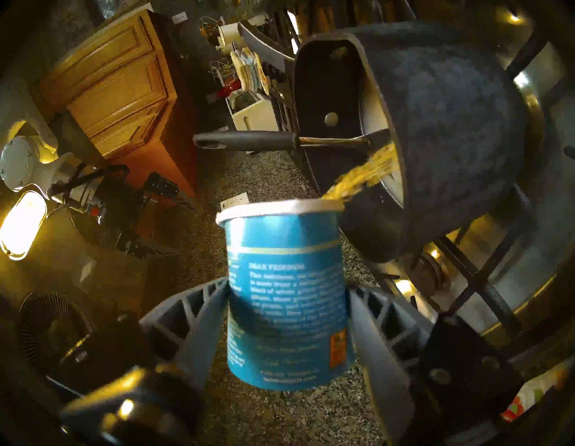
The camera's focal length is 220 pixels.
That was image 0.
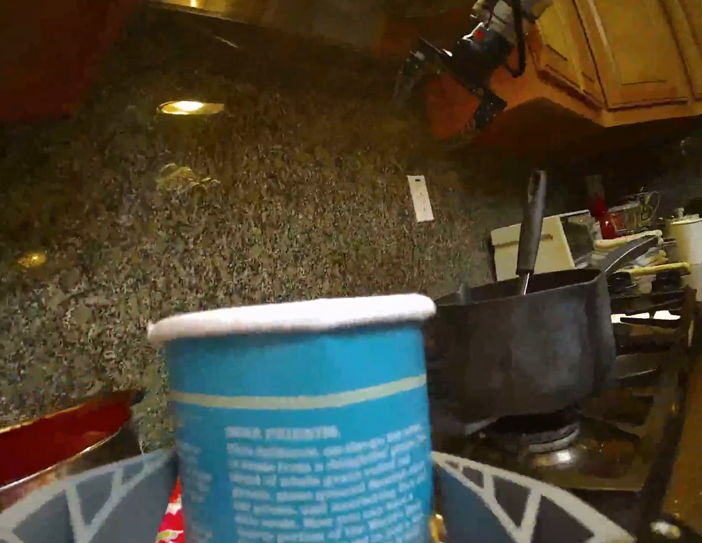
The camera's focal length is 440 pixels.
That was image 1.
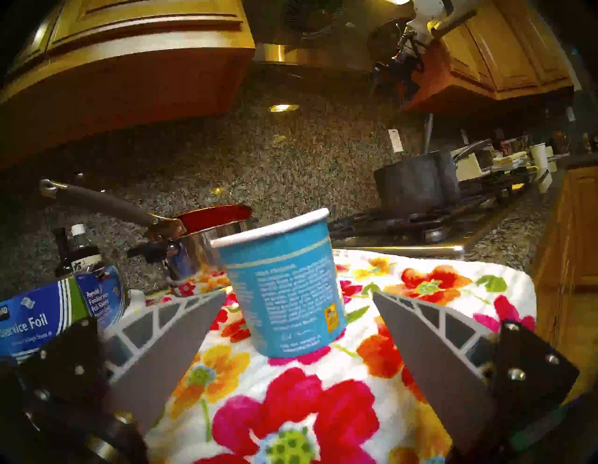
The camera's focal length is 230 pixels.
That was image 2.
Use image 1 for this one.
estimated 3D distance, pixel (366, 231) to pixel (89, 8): 64.6 cm
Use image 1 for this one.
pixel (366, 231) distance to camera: 92.3 cm
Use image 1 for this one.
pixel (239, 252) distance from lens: 68.3 cm
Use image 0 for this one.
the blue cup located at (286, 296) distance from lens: 8.6 cm
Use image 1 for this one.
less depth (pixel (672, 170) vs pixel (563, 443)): Pixel (563, 443)
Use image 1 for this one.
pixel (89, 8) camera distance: 35.4 cm
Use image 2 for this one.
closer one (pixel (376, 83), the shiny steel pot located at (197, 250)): The shiny steel pot located at (197, 250)
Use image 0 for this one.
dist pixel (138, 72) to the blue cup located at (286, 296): 177.1 cm
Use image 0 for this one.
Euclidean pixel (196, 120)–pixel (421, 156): 171.7 cm
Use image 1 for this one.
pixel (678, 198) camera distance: 185.8 cm
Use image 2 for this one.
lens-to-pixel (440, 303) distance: 14.1 cm
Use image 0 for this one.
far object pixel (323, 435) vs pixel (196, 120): Pixel (196, 120)
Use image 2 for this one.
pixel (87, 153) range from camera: 50.2 cm
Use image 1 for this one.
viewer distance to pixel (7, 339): 42.4 cm
